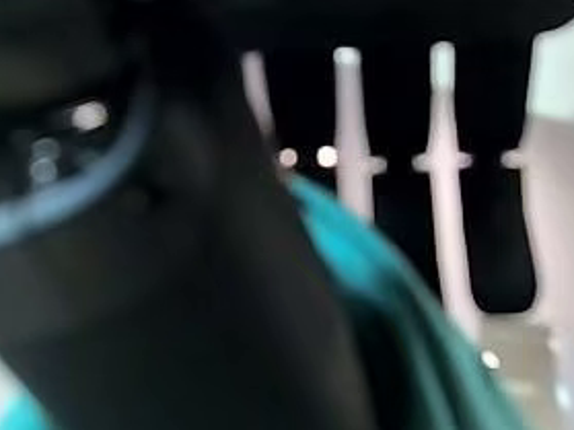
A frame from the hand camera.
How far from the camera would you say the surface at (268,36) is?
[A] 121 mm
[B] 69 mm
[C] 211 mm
B
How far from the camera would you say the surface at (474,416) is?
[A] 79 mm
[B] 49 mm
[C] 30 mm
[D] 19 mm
A
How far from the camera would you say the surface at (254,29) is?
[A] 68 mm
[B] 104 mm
A
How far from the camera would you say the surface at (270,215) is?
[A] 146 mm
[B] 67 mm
B
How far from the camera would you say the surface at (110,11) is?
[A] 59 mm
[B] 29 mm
A
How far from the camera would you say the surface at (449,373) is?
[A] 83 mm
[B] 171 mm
A
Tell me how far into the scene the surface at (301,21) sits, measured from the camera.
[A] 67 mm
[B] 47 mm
A
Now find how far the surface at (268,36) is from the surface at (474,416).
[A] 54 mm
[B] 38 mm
A
